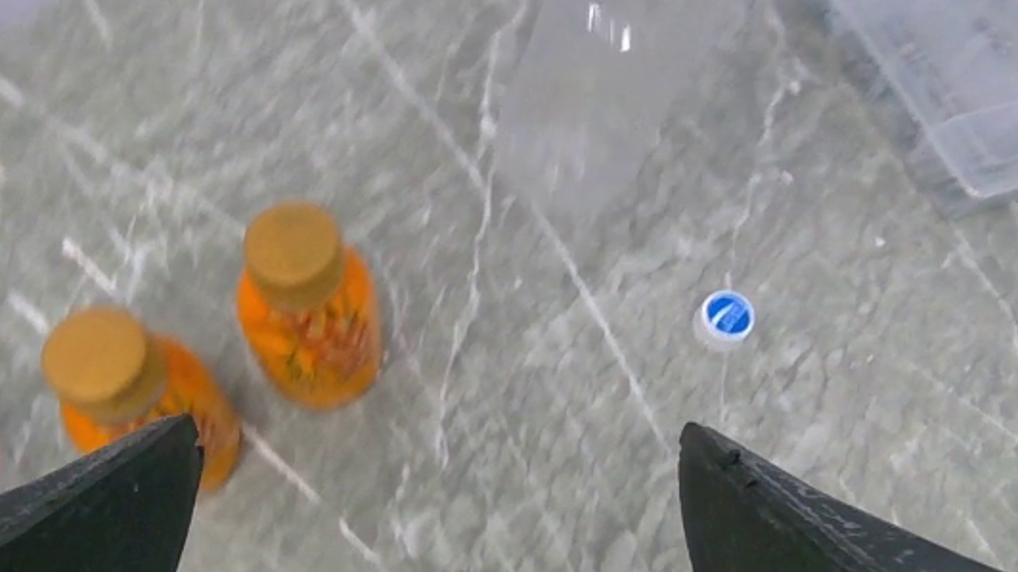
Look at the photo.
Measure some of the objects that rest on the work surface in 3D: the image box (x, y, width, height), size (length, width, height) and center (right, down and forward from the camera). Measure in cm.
orange bottle: [237, 203, 146, 206]; [5.7, 5.3, 11.8]; [-8.9, 2.1, 38.0] cm

